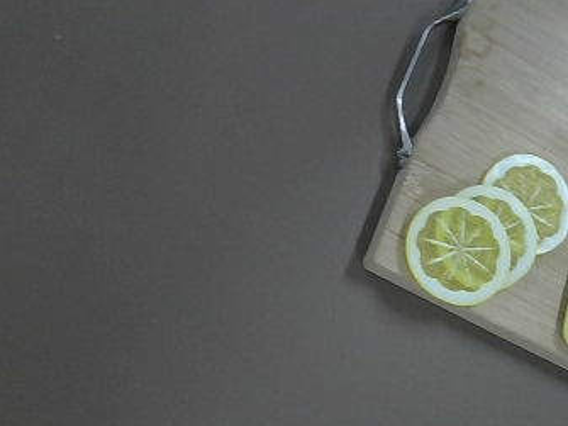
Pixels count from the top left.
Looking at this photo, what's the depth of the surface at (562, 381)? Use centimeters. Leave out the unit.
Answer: 43.4
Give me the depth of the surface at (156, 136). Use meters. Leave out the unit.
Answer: 0.412
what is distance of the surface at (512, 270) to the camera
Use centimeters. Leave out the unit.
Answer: 41.6
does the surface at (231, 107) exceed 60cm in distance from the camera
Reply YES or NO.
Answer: NO.
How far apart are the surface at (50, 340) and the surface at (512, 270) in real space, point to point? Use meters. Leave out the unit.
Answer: 0.236
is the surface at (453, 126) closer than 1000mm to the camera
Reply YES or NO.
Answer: YES.
